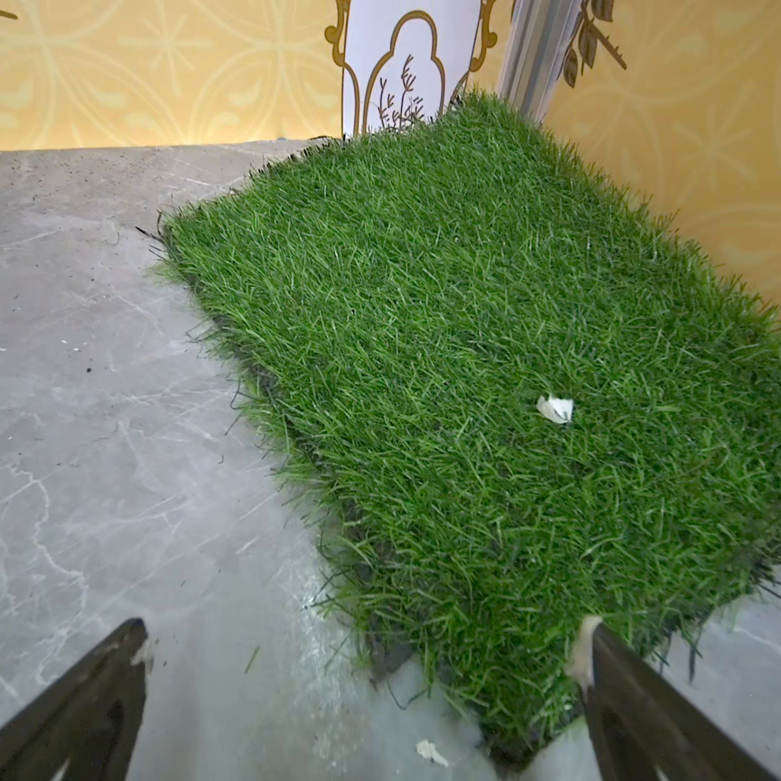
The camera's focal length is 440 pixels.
Report the distance the small white scrap at 552,407 lies ahead of the fingertips along the gripper's heading. No need to be exact. About 0.11 metres
The small white scrap at 552,407, left of the hand or right of it? Right
